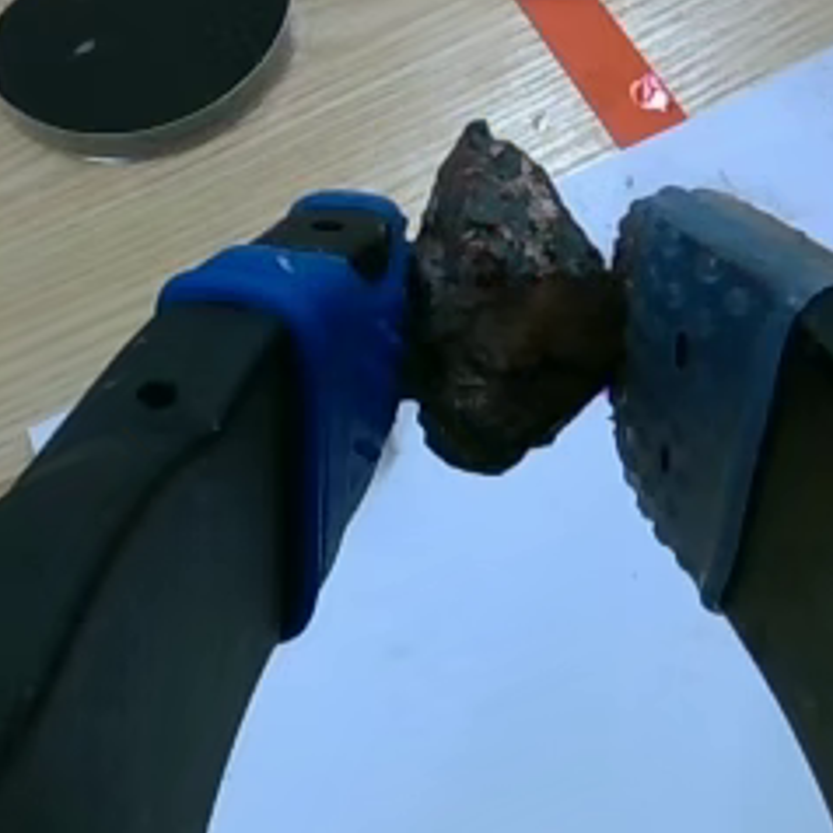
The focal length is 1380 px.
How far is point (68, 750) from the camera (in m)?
0.08
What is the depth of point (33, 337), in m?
0.34
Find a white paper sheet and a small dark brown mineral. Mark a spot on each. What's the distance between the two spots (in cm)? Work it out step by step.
White paper sheet: at (526, 810), depth ≈ 27.5 cm
Small dark brown mineral: at (509, 292), depth ≈ 13.4 cm
Offset across the image ≈ 10.9 cm
Depth offset = 27.5 − 13.4 = 14.1 cm
Total distance = √(offset across the image² + depth offset²) = √(10.9² + 14.1²) = 17.8 cm
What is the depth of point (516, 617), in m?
0.29
